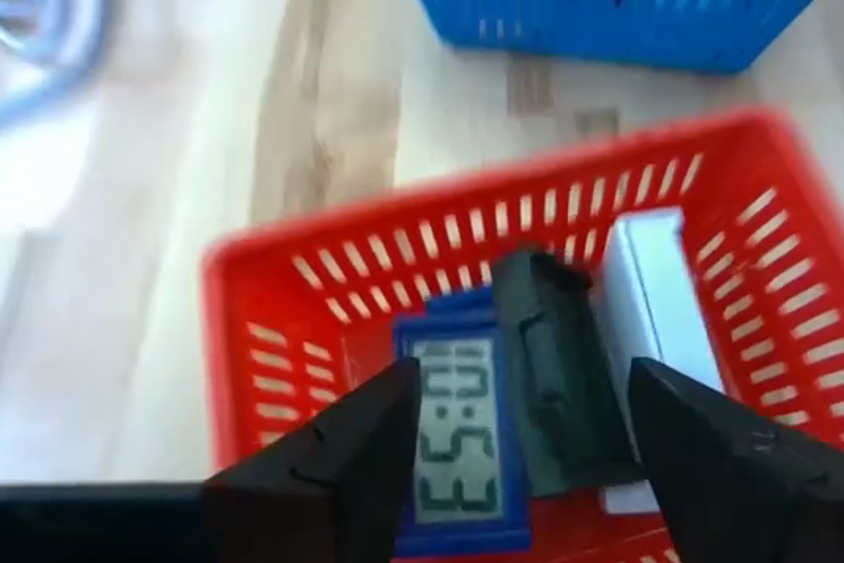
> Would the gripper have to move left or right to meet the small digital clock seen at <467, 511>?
left
